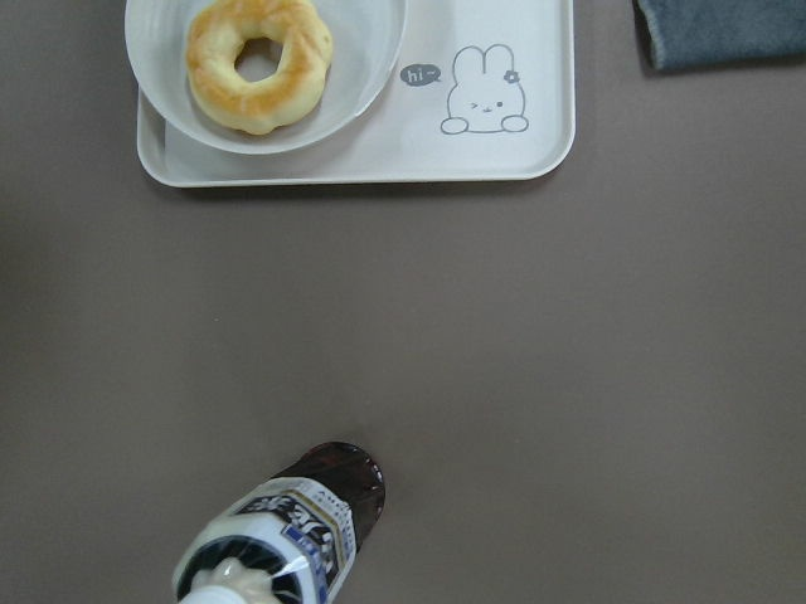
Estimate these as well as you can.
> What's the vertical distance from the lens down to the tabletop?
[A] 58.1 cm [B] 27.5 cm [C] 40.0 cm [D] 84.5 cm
C
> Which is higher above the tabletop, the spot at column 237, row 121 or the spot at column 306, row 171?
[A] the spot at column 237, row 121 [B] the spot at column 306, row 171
A
